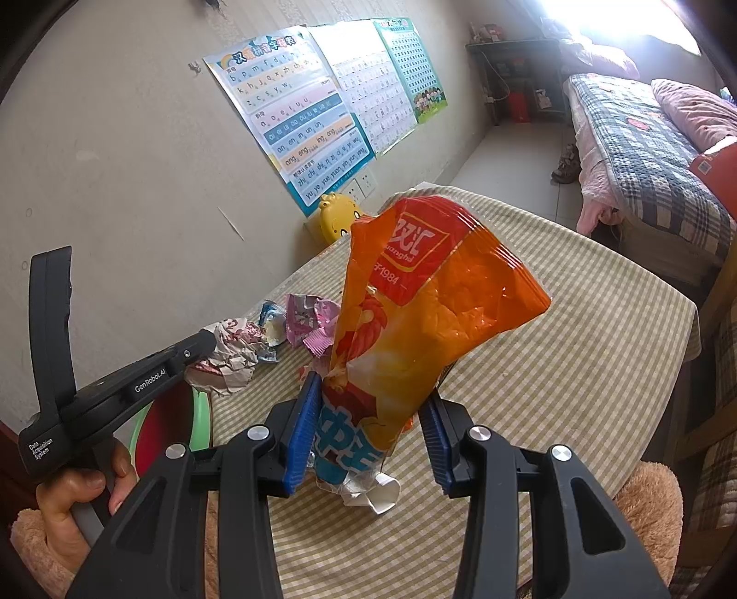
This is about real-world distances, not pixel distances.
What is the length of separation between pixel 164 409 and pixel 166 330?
0.666ft

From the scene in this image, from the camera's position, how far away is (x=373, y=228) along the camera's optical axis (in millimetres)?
116

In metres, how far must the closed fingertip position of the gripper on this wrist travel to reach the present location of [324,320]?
0.220

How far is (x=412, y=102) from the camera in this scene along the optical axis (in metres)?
1.036

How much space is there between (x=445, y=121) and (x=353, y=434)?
1.649m

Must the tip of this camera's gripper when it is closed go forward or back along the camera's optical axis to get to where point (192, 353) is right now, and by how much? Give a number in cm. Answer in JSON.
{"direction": "forward", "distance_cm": 4.8}

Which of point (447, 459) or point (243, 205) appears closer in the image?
point (447, 459)

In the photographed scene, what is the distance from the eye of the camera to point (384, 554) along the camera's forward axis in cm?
17.4

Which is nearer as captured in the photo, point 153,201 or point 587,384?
point 587,384

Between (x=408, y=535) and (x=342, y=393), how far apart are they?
6.98 inches

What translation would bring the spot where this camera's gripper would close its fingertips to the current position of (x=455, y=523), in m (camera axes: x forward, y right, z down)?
(0.045, 0.069, 0.136)

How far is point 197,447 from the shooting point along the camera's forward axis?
308 millimetres

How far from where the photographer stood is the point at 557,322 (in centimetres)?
24.7

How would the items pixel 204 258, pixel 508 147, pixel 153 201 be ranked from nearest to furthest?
pixel 153 201 → pixel 204 258 → pixel 508 147

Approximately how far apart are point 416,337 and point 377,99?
114.9 cm

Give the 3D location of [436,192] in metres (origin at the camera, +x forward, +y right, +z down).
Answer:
(0.484, 0.126, -0.219)

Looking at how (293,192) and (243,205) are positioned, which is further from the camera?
(293,192)

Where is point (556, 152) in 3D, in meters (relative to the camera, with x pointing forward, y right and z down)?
(1.238, 1.137, -0.960)

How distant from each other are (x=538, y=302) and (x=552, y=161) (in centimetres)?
169.9

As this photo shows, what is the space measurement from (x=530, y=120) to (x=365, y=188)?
184.9 cm

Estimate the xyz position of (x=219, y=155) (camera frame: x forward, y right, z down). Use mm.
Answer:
(551, -367, -381)

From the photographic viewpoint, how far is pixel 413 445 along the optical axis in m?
0.236

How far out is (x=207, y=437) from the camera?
1.069 ft

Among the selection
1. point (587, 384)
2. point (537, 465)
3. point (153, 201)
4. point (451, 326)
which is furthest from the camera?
point (153, 201)

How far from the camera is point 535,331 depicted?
253 millimetres

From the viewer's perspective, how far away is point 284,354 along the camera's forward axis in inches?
15.05

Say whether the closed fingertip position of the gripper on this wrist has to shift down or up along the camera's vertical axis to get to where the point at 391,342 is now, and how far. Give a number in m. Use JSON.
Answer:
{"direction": "up", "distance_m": 0.026}
